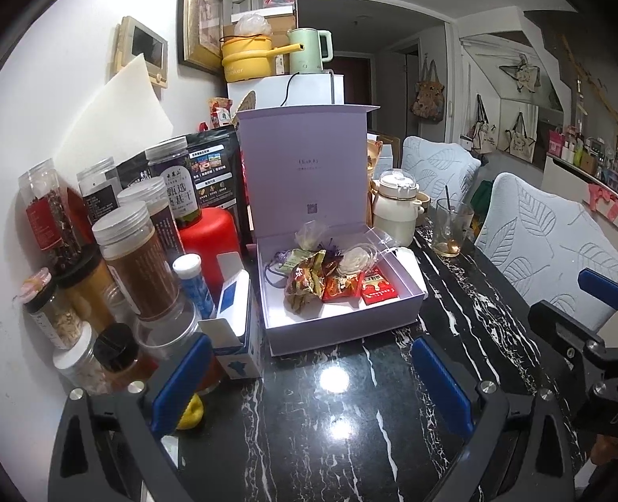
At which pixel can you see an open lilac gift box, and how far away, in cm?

(390, 313), 31.0 centimeters

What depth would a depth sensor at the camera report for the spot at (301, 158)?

around 40.1 centimeters

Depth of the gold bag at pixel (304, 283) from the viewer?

around 33.7 centimeters

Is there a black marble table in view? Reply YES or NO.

YES

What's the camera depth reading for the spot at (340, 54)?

around 285.1 centimeters

